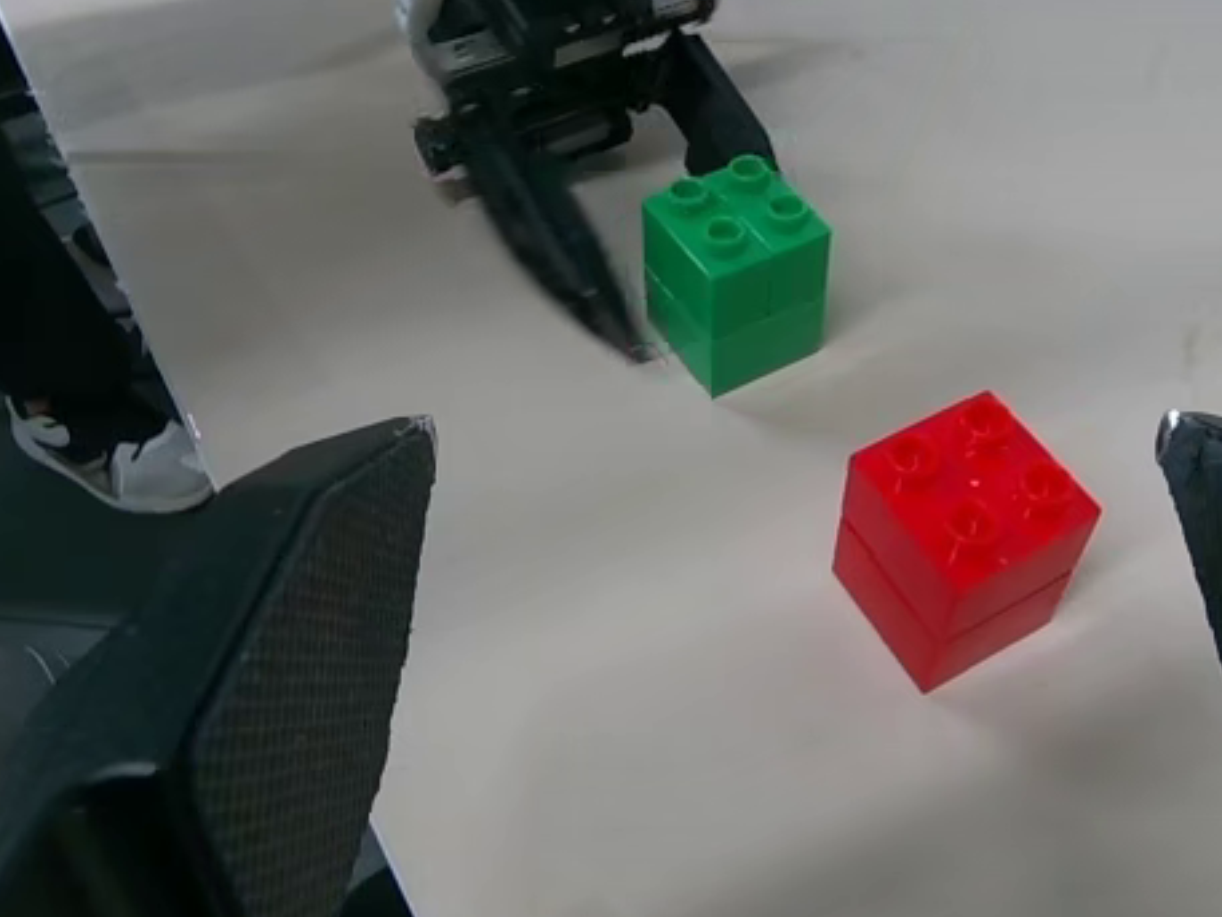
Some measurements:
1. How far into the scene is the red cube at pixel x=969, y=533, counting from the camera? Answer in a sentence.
I'd say 17.0 cm.
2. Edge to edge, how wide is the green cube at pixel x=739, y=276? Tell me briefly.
Approximately 4.7 cm.
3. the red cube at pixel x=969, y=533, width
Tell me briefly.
Roughly 4.6 cm.
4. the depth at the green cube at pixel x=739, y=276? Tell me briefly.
Depth: 22.0 cm.
